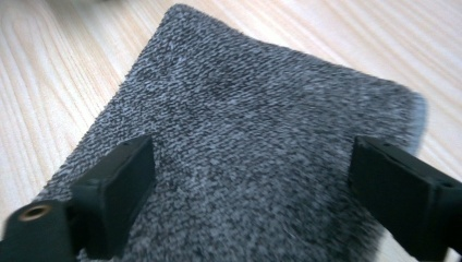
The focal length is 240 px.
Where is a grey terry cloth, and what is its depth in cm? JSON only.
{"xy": [254, 111], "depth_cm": 10.8}
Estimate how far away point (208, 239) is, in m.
0.088
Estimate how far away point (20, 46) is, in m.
0.146
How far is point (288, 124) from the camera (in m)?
0.106
